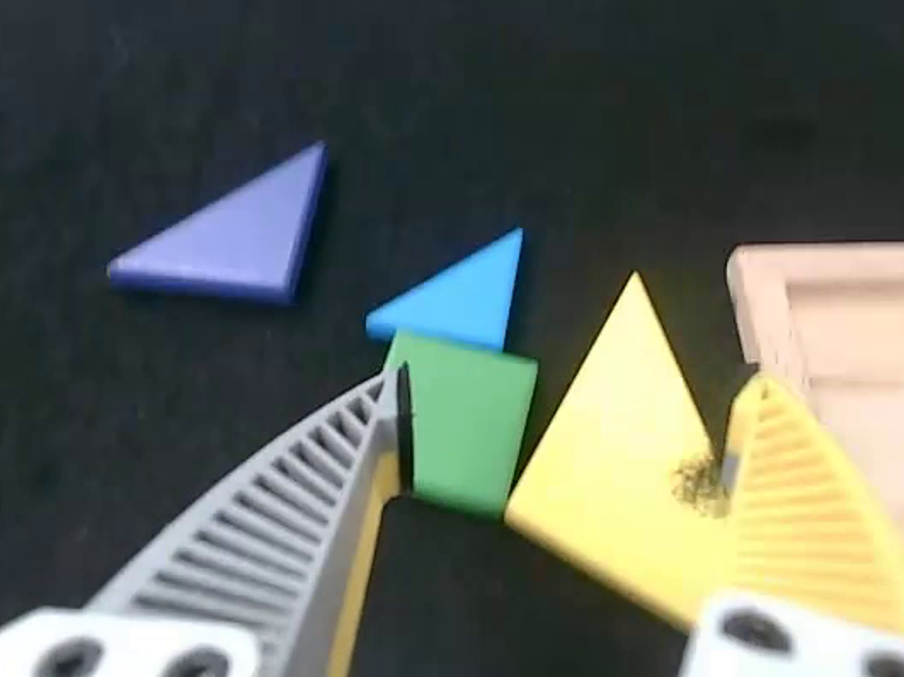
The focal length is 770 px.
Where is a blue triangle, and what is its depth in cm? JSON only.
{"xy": [457, 300], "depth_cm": 18.9}
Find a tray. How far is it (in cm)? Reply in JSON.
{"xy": [874, 279], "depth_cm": 19.2}
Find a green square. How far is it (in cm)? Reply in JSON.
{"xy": [465, 422], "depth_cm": 17.1}
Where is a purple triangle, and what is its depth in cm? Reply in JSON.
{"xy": [237, 237], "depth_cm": 19.7}
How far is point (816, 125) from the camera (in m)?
0.228
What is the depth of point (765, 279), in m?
0.190
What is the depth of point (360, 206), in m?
0.211
